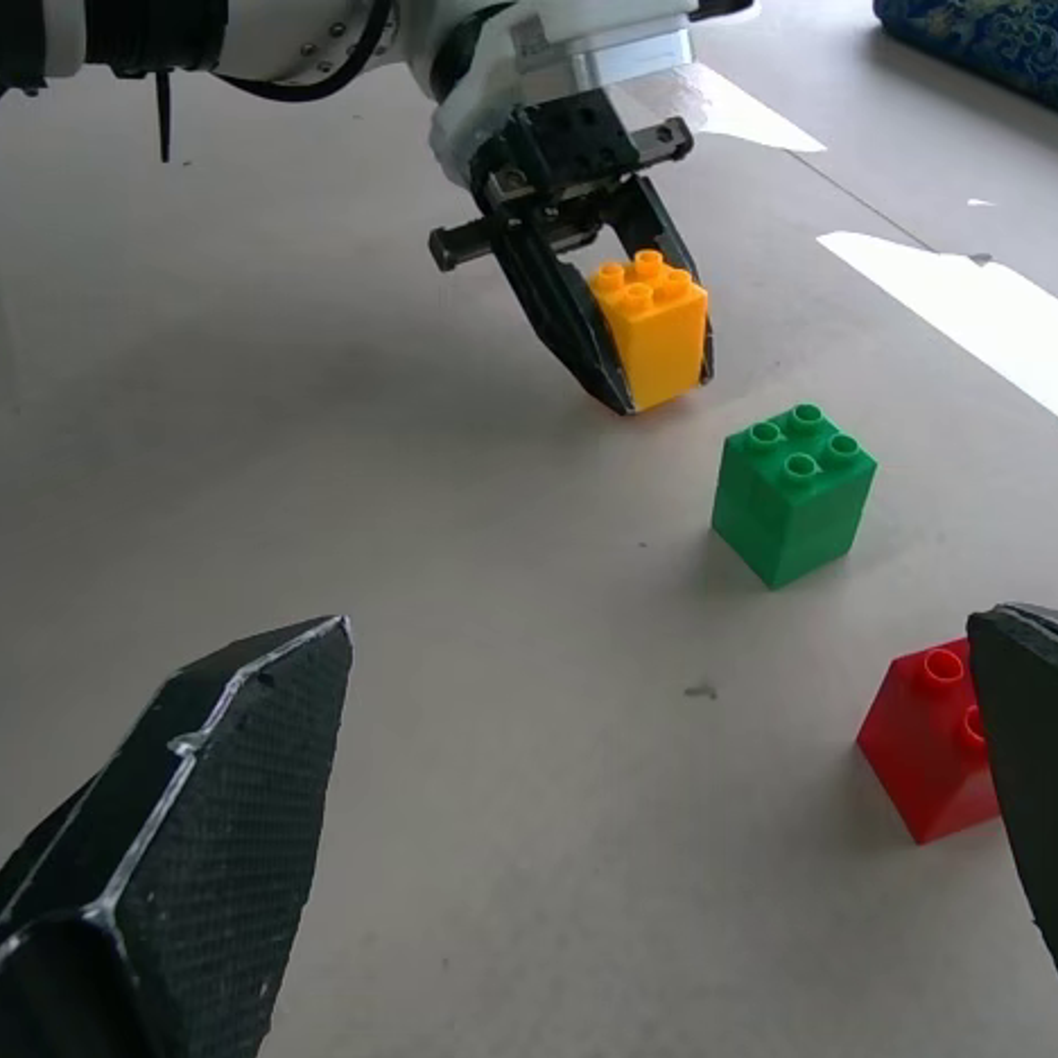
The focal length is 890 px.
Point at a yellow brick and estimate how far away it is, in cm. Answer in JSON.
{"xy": [652, 304], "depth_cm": 27.7}
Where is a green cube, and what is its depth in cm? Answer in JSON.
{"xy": [792, 491], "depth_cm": 23.2}
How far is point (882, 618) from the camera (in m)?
0.247
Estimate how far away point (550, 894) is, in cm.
19.7
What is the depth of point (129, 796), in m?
0.063
